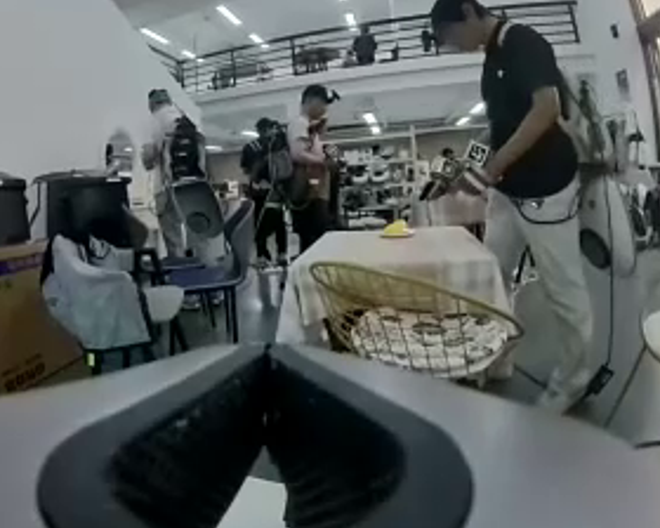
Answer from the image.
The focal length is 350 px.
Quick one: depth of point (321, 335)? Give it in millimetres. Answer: About 1236 millimetres.
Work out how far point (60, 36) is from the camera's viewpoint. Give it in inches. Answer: About 75.8 inches.
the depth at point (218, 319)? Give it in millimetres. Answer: About 2276 millimetres.
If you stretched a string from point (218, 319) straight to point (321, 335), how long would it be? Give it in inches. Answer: About 49.4 inches.
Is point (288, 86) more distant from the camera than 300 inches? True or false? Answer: False.
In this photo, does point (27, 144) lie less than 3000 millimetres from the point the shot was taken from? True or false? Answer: True.
